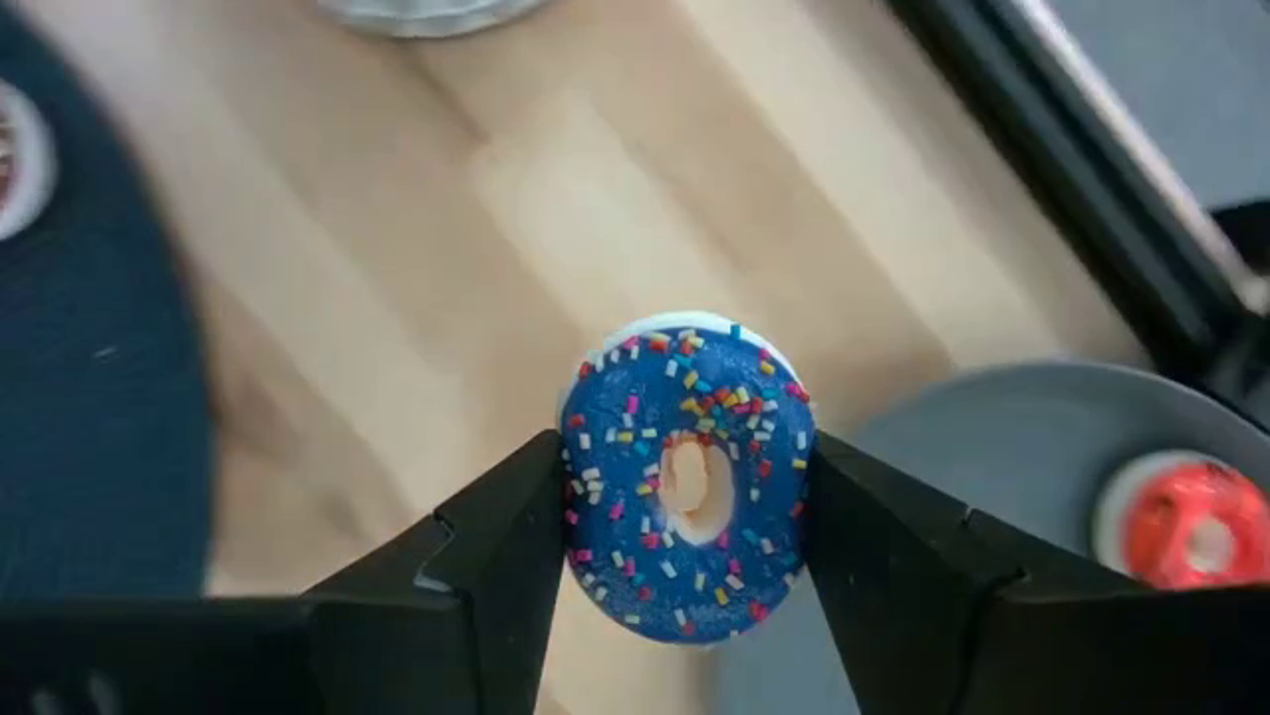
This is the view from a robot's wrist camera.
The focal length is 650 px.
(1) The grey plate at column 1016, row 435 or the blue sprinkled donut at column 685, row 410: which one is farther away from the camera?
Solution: I think the grey plate.
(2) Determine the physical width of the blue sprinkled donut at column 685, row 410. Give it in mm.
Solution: roughly 35 mm
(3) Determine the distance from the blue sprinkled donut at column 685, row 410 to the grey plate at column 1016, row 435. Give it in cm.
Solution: Best guess: 15.1 cm.
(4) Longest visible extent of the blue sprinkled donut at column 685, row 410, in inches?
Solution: I'd put the blue sprinkled donut at column 685, row 410 at 1.9 in.
